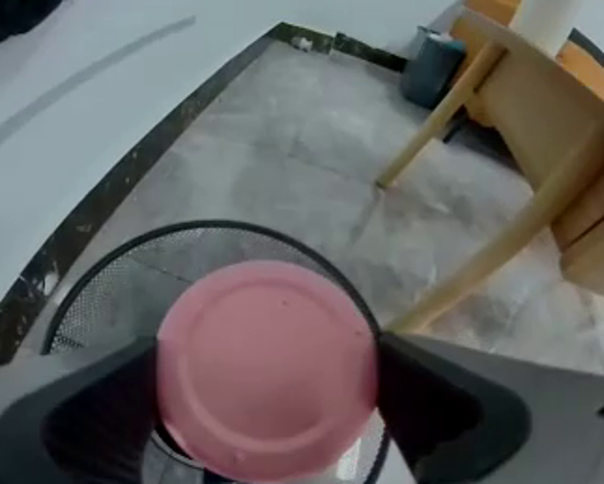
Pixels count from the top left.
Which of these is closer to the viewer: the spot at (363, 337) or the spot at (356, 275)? spot at (363, 337)
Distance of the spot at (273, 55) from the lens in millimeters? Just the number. 1054
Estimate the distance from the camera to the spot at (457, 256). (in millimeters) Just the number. 647
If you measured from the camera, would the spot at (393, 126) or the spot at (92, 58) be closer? spot at (92, 58)
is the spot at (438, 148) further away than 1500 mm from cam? No.
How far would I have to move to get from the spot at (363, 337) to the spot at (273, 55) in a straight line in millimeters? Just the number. 1271
